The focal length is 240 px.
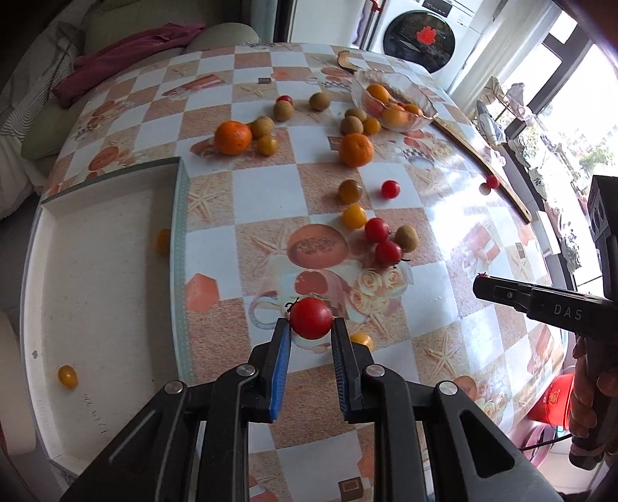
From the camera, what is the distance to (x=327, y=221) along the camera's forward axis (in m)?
0.212

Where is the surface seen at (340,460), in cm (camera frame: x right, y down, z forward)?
(2.3, 15.9, 14.4)

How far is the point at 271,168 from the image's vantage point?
22.2cm

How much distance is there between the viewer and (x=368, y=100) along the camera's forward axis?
23.8 cm

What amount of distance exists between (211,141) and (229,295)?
17.4 centimetres

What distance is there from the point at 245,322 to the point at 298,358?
0.049 meters

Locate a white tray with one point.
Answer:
(96, 278)

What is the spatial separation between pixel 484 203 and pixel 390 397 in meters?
0.330

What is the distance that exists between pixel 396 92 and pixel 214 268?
0.371 m

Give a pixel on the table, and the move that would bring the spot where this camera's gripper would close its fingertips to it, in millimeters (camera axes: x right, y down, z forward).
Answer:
(270, 192), offset (-38, -100, 81)

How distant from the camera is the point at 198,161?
21.2cm

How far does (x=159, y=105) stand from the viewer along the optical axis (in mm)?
237

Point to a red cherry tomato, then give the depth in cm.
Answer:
(311, 317), 11.3 cm

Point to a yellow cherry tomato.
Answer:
[362,339]

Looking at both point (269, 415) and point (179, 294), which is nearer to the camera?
point (269, 415)

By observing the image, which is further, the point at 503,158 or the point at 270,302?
the point at 503,158

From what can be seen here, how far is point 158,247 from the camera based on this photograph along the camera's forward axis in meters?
0.162

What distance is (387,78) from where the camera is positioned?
27.5 cm

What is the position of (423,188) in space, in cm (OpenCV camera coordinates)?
(13.2, -8.8, 24.9)

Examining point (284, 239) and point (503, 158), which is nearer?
point (284, 239)

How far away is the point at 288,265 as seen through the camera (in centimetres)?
19.2
